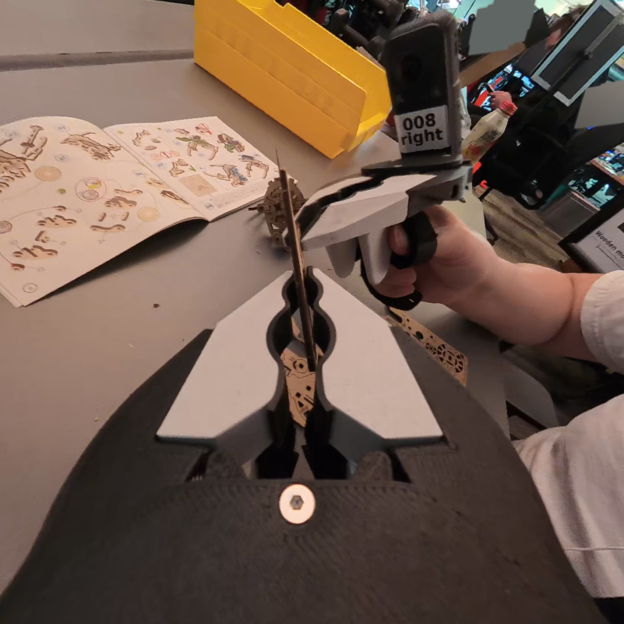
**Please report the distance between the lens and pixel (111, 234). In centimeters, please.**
About 20.4 cm.

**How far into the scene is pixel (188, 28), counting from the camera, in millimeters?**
About 510 mm.

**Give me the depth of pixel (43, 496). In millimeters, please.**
About 132 mm.

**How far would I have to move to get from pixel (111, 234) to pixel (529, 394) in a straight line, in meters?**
About 0.621 m.

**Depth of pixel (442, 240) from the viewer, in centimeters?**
About 21.8 cm.

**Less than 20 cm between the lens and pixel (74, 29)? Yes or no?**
No.

